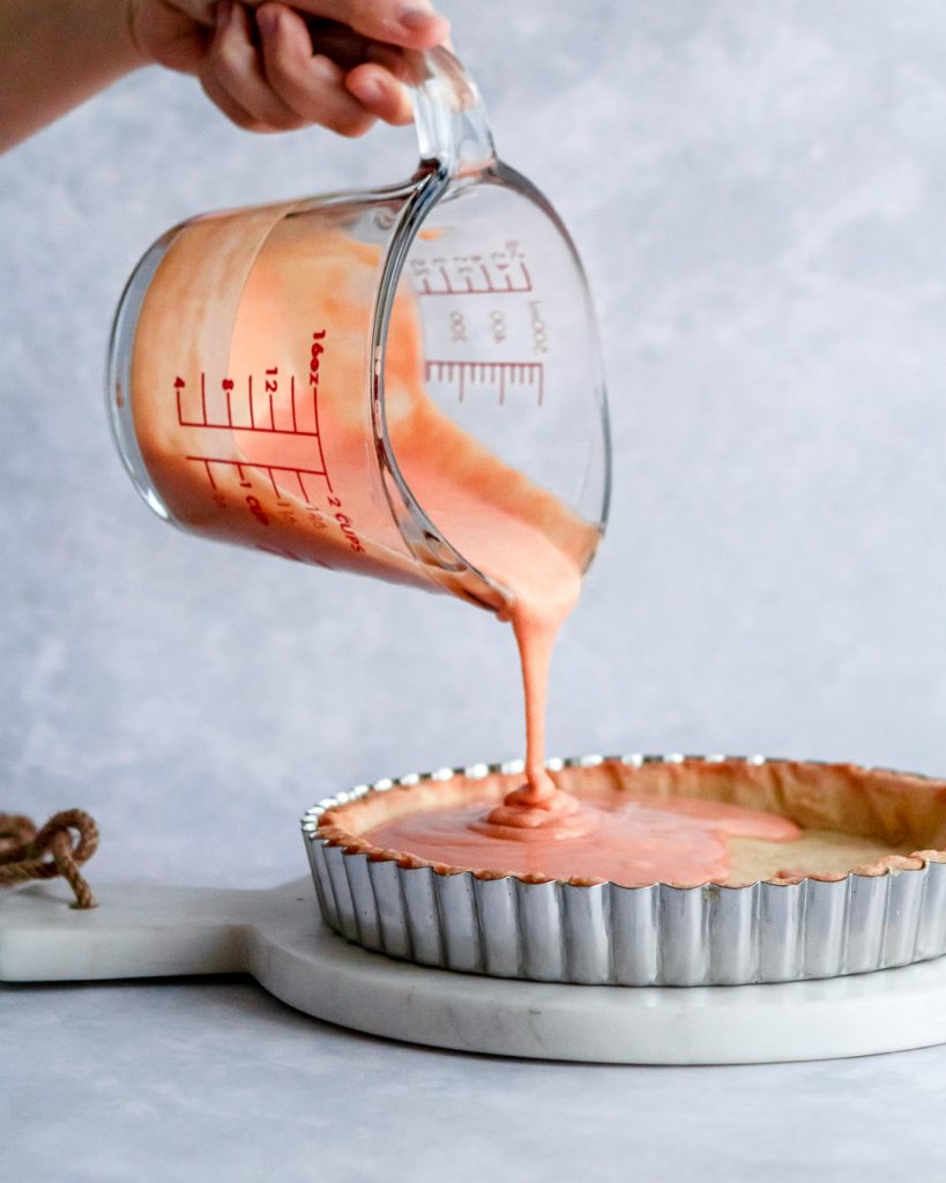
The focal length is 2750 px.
What's the measuring cup handle's width? -> 1.9 cm
How far is the measuring cup handle located at 449,113 from the glass measuring cup located at 372,365? -> 8.2 cm
